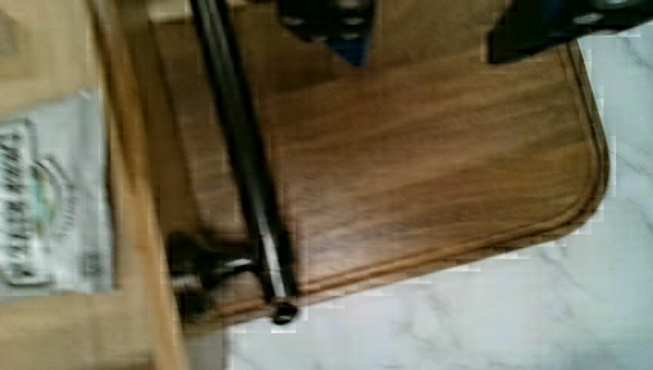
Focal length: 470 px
[request] Check whether the brown tray located at (431, 168) lies at a greater depth than the handle located at (245, 168). Write 1 for yes and 0 for no.
[reply] 1
[request] Determine the distance from the point at (627, 124) to the point at (119, 57). Measure in centimeters. Digits only.
[reply] 34.9
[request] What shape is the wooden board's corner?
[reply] The wooden board's visible corner is rounded.
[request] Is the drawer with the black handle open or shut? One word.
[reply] Open
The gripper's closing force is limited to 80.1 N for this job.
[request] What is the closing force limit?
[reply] The gripper's closing force is limited to 80.1 N.
[request] Could you tell me how far apart the brown tray located at (431, 168) and the handle located at (245, 168) really are? Measure in centimeters. Digits only.
[reply] 14.1
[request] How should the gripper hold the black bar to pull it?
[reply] Close the fingers around the middle of the bar and pull it straight outward, away from the drawer front.
